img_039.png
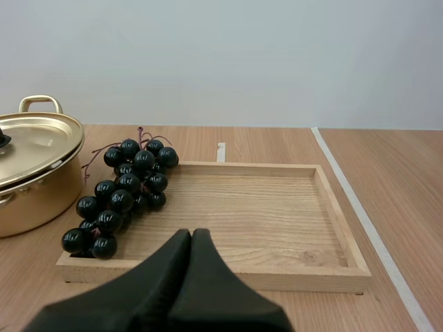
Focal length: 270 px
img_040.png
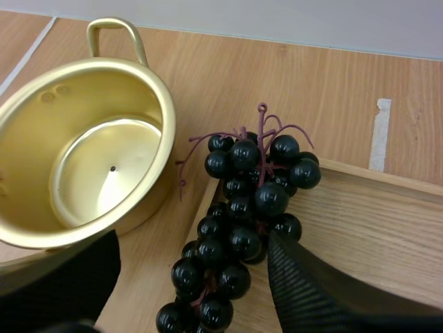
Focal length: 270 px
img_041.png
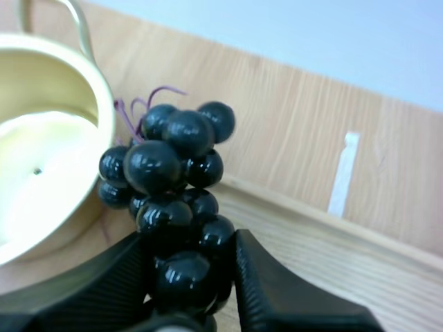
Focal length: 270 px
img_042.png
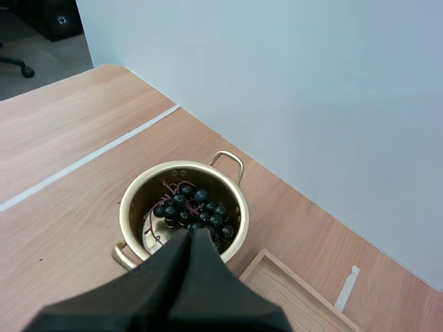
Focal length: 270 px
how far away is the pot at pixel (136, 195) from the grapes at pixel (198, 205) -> Close to 3.5in.
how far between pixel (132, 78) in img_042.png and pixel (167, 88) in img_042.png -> approx 3.9in
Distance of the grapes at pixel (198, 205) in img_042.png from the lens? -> That's 15.4in.
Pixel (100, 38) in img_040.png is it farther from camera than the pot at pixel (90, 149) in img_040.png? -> Yes.
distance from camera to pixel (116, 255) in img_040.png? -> Close to 4.6in.
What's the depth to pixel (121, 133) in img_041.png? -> 9.1in from the camera.
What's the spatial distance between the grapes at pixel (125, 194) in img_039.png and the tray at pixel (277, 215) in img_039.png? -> The distance is about 6.2in.
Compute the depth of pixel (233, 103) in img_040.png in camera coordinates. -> Roughly 11.0in.
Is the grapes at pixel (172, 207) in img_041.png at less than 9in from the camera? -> Yes.
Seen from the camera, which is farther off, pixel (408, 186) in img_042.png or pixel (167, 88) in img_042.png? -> My answer is pixel (167, 88) in img_042.png.
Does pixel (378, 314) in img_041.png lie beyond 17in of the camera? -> No.
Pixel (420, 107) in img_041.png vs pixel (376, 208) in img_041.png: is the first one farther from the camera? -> Yes.
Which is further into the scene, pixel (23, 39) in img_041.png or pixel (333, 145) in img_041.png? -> Pixel (333, 145) in img_041.png, by depth.
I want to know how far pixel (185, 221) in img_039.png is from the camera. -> Estimated at 11.1in.
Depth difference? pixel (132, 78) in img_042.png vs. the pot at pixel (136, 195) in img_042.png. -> About 10.1in further away.
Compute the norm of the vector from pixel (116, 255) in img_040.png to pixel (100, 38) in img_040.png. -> Roughly 13.4in in a straight line.
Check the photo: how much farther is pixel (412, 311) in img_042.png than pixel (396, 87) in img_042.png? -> My estimate is 3.5in.
